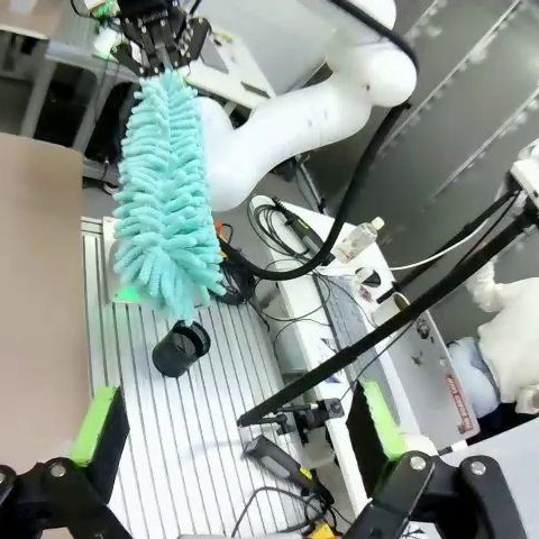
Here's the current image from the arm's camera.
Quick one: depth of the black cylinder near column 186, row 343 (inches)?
26.3 inches

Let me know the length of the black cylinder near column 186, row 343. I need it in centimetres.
10.4 centimetres

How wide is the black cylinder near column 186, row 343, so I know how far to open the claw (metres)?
0.065 metres

